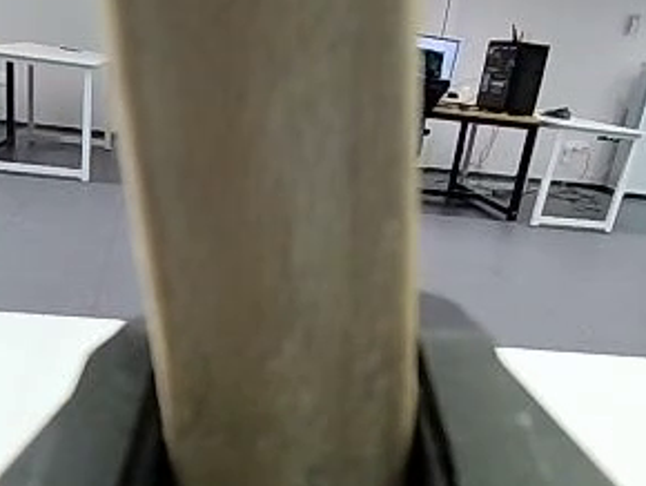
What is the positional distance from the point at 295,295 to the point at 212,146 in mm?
15

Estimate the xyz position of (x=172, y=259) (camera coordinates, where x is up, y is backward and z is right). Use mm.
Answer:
(-1, -58, -13)

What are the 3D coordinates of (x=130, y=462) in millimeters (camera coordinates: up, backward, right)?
(-20, -58, -17)

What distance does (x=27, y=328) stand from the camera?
44.8 cm

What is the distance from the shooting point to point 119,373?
67mm

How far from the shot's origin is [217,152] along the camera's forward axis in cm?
5.7

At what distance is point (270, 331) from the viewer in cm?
6.0

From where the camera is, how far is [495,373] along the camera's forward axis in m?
0.07

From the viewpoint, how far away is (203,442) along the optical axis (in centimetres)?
6.1

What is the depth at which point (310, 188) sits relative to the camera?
0.06 m

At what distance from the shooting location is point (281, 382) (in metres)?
0.06

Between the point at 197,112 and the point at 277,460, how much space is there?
33mm

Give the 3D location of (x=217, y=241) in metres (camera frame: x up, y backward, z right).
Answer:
(0.000, -0.058, -0.009)

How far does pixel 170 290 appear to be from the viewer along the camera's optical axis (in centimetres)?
5.9
